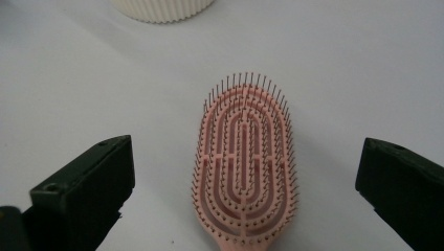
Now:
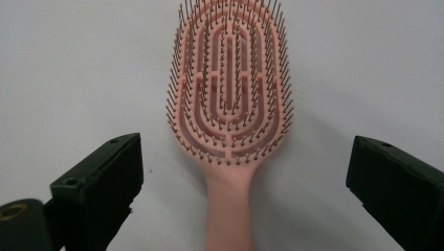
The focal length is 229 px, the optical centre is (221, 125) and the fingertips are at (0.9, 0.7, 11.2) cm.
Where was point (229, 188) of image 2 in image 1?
out of view
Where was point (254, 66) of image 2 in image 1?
[265, 149]
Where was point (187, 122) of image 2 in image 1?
[208, 200]
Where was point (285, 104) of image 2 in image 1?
[292, 184]
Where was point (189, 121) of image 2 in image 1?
[208, 199]
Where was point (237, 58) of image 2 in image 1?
[250, 142]
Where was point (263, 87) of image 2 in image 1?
[273, 169]
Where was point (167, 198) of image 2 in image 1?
out of view
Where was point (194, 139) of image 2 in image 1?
[213, 217]
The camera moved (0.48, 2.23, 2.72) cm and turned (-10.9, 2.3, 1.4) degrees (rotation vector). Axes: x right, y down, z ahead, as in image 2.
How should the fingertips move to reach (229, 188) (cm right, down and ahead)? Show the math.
In image 1: out of view, so can't triangulate
Estimated depth ≈ 11.1 cm
Right of the camera = (x − centre x) × depth / focal length = (229 − 221) × 11.1 / 229 = 0.4 cm
Down from the camera = (y − centre y) × depth / focal length = (188 − 125) × 11.1 / 229 = 3.1 cm
Offset = (right, down, depth) − fingertips = (0.4, 3.1, 11.1) − (0.9, 0.7, 11.2) = (-0.5, 2.4, -0.1) cm
Between the fingers? no
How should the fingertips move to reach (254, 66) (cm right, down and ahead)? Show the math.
In image 1: (265, 149)
Lens distortion: small
With the camera's turn undone = (265, 149) rotated by (10.9, -2.3, -1.4) degrees = (255, 104)
Parallax in y = 104 − 66 = 38 px
Pixels from centre = 104 − 125 = -21 px
Depth = (focal length × move down − pixels from centre × move ahead) / parallax = (229 × 2.23 − (-21) × 2.72) / 38 = (510.67 − (-57.12)) / 38 = 567.79 / 38 = 14.9 cm
Right of the camera = (x − centre x) × depth / focal length = (254 − 221) × 14.9 / 229 = 2.1 cm
Down from the camera = (y − centre y) × depth / focal length = (66 − 125) × 14.9 / 229 = -3.8 cm
Offset = (right, down, depth) − fingertips = (2.1, -3.8, 14.9) − (0.9, 0.7, 11.2) = (1.2, -4.5, 3.7) cm
Between the fingers? no
